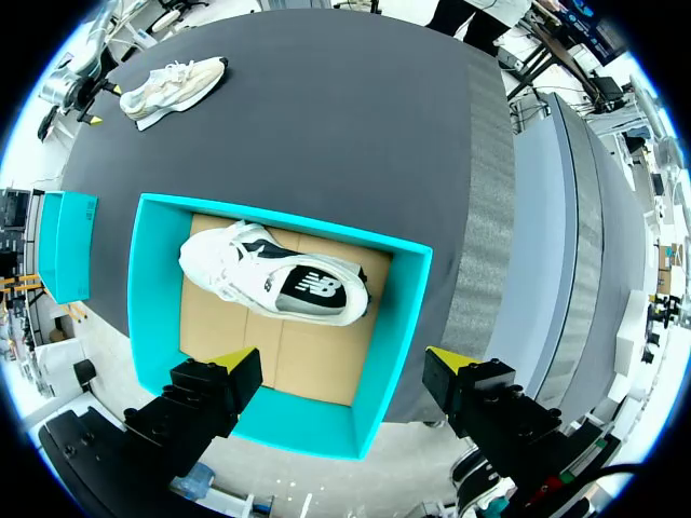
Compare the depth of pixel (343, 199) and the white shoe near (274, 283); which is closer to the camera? The white shoe near (274, 283)
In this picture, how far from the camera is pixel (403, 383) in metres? 0.369 m
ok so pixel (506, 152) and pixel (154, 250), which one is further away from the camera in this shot Pixel (506, 152)
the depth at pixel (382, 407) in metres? 0.227 m
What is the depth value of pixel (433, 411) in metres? 0.376 m
